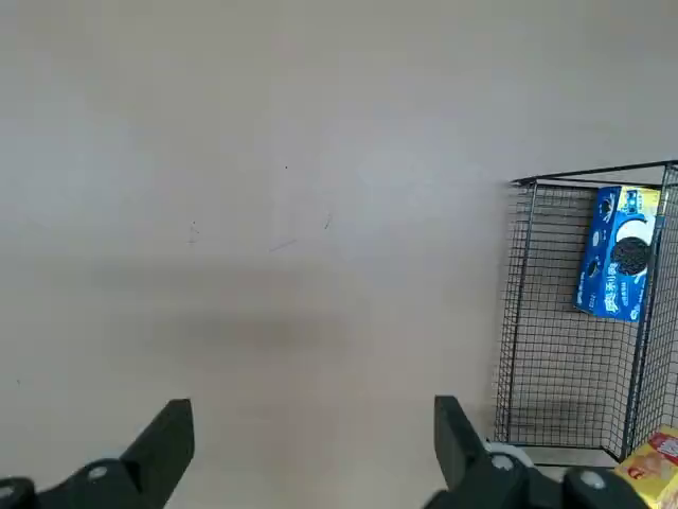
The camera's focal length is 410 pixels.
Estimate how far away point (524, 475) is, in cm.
9.2
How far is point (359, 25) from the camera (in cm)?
56.2
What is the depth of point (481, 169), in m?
0.584
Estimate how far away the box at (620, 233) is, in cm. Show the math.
True size: about 17.1 cm
Edge pixels: (605, 316), (629, 187)
Size in pixels = sqrt((629 - 605)^2 + (316 - 187)^2) = 131 px
Depth = focal length * true size / size in pixels = 410 * 17.1 / 131 = 53.5 cm
